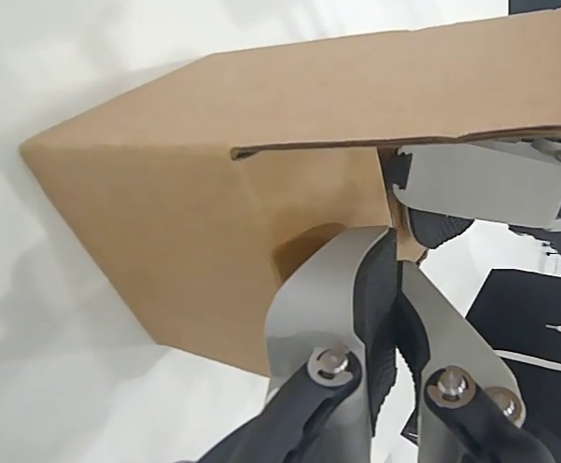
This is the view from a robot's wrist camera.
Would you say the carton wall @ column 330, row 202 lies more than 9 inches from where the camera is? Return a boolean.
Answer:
false
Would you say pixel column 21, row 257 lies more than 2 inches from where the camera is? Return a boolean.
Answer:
true
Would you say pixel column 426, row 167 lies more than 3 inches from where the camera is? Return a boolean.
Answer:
true
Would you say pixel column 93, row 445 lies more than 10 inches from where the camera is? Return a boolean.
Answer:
false
